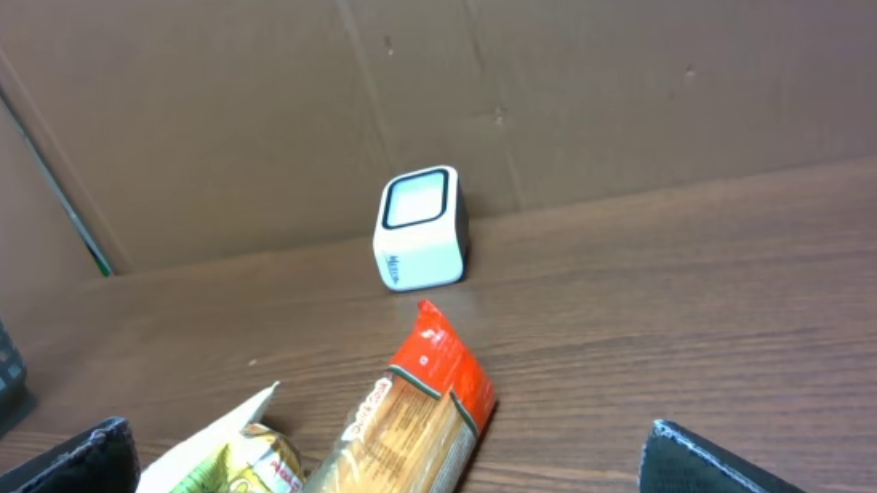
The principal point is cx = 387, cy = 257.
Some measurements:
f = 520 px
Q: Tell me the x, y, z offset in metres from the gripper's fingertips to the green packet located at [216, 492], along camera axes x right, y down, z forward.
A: -0.103, 0.108, 0.219
